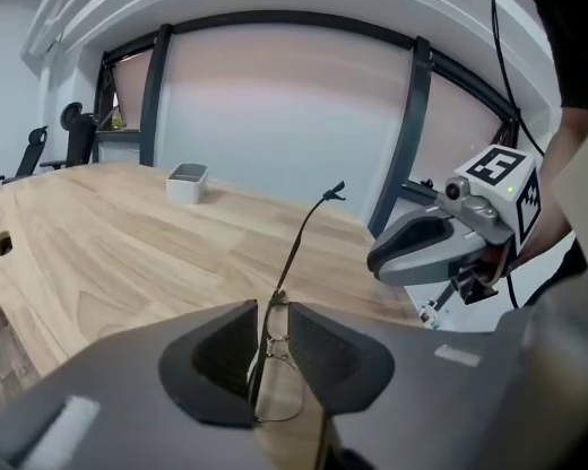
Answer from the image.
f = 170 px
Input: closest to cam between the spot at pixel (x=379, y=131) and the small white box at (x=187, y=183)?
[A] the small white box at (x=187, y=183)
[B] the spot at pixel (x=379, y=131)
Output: [A]
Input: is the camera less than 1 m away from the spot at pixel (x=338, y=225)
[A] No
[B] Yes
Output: [B]
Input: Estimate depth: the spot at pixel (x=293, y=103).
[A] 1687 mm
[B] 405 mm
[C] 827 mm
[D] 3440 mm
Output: [C]
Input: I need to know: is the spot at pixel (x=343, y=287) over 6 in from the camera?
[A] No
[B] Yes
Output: [B]
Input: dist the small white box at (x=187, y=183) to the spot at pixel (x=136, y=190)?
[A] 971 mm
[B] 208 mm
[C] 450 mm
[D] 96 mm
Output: [B]
